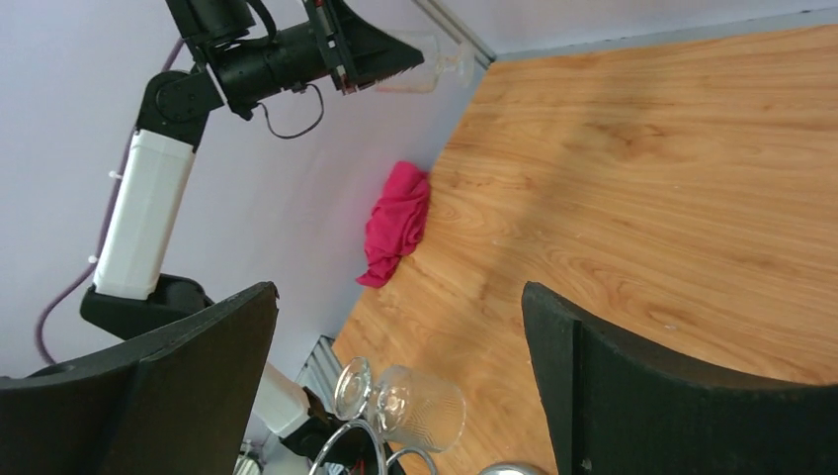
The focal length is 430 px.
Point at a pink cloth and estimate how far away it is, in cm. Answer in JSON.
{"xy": [399, 210], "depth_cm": 85.1}
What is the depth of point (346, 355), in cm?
86.0
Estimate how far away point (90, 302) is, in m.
0.437
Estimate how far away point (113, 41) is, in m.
0.654
